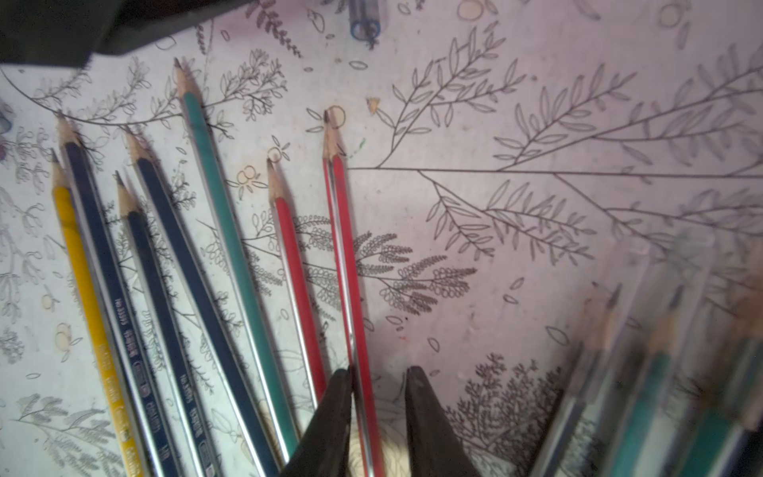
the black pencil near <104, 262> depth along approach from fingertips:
4 centimetres
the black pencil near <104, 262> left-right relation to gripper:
Left
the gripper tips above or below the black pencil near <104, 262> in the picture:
Below
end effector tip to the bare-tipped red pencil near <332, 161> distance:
8 centimetres
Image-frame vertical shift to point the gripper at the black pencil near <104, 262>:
Up
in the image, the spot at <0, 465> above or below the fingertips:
Below
